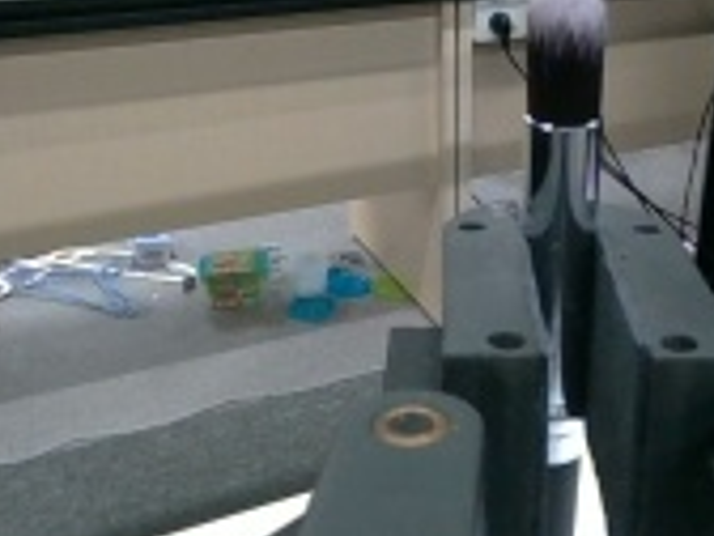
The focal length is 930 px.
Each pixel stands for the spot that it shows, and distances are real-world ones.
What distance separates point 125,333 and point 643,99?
1103 millimetres

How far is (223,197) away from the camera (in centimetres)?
154.5

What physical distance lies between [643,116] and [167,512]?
3.589 feet

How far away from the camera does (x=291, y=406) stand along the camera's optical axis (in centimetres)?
163.0

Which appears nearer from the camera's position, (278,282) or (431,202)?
(431,202)

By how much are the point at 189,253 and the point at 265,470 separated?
768 millimetres

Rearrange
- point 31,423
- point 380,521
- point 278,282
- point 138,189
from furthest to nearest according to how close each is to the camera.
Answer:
point 278,282 → point 31,423 → point 138,189 → point 380,521

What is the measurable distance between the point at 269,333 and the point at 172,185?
1.480ft

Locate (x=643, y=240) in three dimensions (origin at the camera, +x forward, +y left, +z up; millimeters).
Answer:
(101, -32, 3)

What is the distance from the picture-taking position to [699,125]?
1.77 meters

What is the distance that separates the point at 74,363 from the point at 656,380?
180.7 cm

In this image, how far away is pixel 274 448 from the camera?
1.53 metres

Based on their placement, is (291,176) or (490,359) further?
(291,176)

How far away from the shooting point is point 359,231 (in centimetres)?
210.6

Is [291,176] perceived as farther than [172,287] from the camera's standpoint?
No

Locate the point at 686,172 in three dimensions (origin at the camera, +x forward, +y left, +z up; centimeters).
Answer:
(179.7, -66.9, 19.3)

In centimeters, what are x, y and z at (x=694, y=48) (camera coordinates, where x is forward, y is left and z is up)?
(169.3, -65.2, 42.2)

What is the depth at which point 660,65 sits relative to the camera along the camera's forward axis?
1682 mm

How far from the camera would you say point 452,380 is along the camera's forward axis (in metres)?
0.08

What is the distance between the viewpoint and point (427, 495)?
0.06 metres

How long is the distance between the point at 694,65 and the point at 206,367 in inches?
42.96

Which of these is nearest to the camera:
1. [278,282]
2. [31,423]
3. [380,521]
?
[380,521]

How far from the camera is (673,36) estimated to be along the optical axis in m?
1.66
